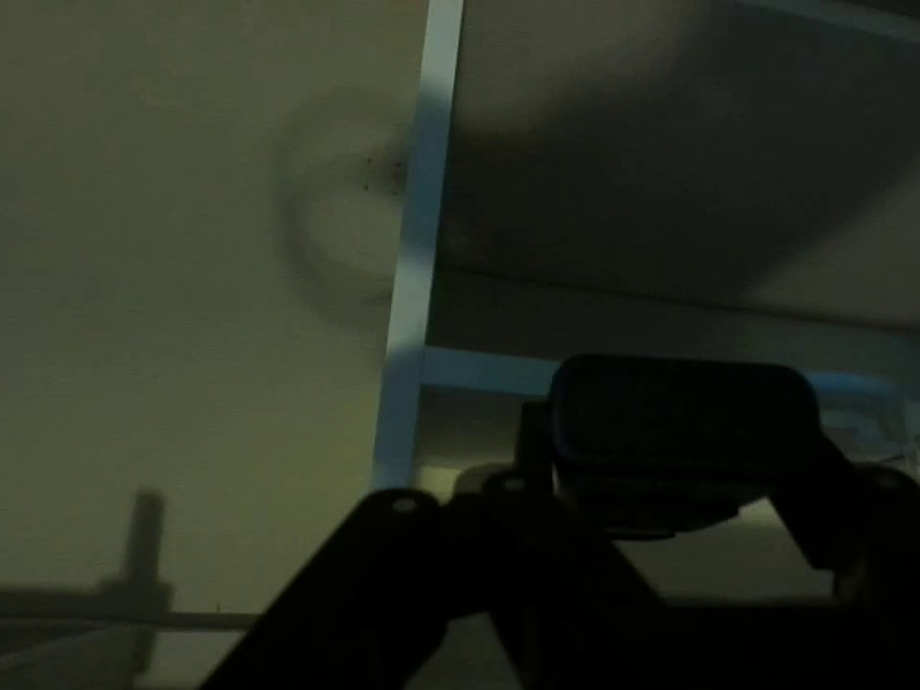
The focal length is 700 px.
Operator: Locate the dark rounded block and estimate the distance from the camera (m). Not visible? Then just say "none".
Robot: [682, 413], 0.130 metres
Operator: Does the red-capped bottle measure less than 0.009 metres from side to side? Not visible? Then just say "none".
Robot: none
